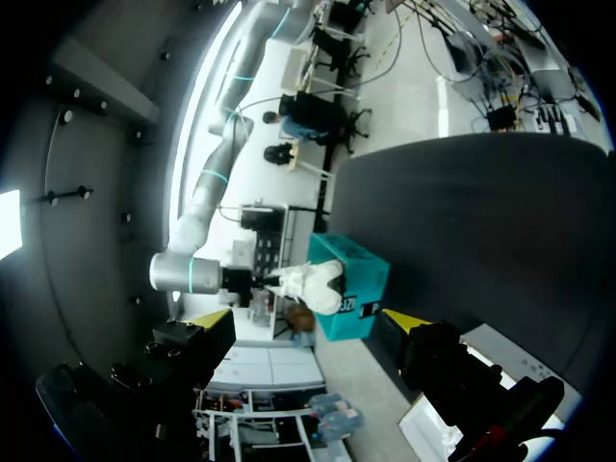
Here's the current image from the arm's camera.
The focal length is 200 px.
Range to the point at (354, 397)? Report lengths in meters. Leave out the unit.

1.794

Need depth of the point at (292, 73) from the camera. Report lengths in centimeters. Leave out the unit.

282.6

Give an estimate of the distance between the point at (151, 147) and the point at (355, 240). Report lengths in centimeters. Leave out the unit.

334.7

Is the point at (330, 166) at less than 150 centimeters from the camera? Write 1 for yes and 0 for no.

0

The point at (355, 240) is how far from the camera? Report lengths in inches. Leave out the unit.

32.9

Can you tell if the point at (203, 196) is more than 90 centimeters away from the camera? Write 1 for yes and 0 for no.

0

